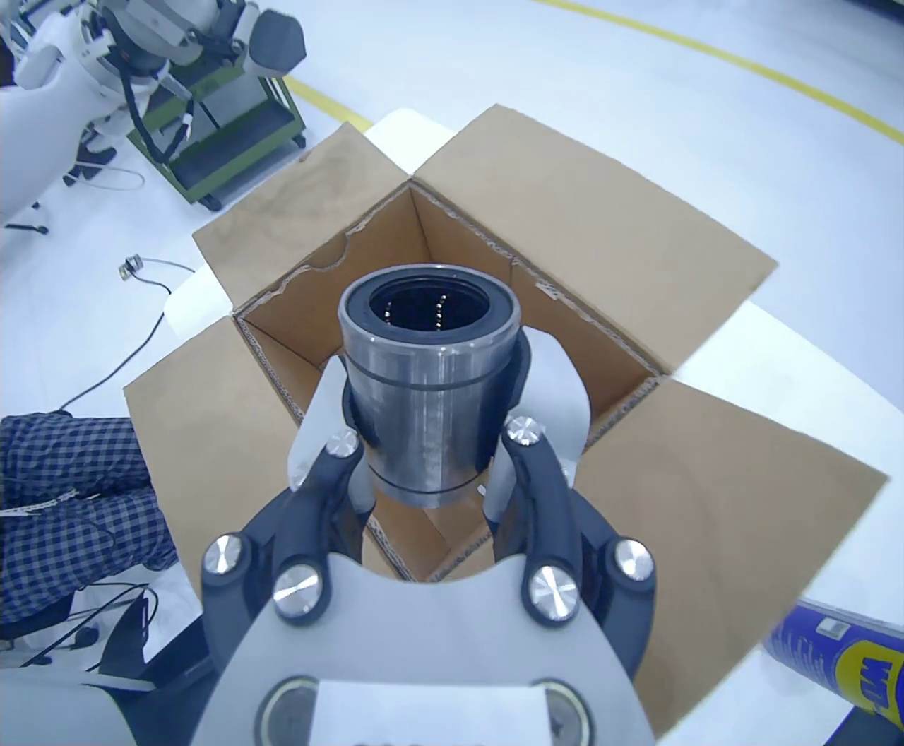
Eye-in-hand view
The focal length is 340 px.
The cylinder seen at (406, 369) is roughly 1.8in across.
